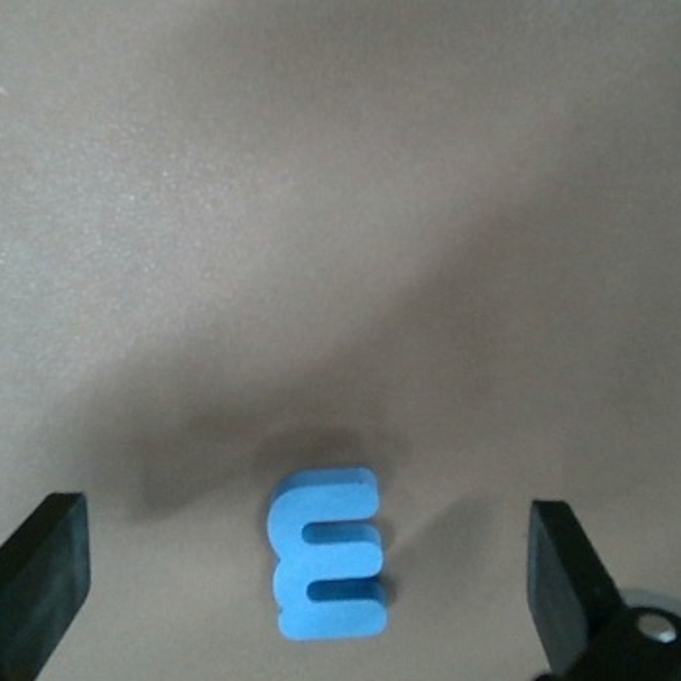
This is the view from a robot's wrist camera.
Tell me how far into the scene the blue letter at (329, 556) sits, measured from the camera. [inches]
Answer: 6.4 inches.
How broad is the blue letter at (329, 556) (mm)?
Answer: 23 millimeters.
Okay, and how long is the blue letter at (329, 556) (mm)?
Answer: 37 millimeters.
